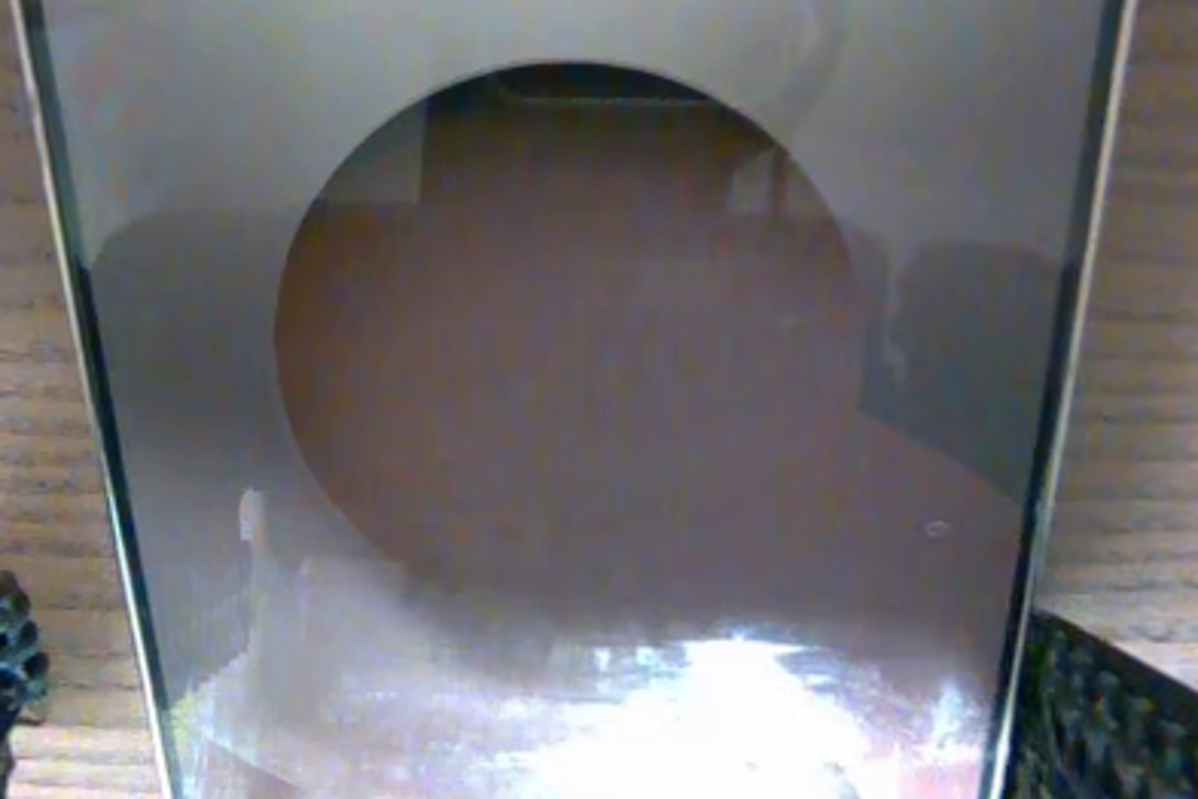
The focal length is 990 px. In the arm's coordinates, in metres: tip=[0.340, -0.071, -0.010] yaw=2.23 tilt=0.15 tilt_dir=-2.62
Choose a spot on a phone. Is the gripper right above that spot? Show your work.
Phone: pixel (574, 74)
Spot straight below the gripper: (515, 665)
Gap right in the image ≈ 0.004 m
Gap up in the image ≈ 0.056 m
Image right, in the arm's axes = (cos(yaw), sin(yaw)) = (cos(2.23), sin(2.23)) = (-0.612, 0.790)
Image up, in the arm's axes = (-sin(yaw), cos(yaw)) = (-0.790, -0.612)
Move = gap right × image right + gap up × image up = 0.004 × (-0.612, 0.790) + 0.056 × (-0.790, -0.612) = (-0.047, -0.031) m
Target = tip + move = (0.340, -0.071) + (-0.047, -0.031) = (0.293, -0.102) m
Length of the move = √((-0.047)² + (-0.031)²) = 0.056 m
Lined up (within 0.02 m)? 0.056 ≥ 0.02, so no
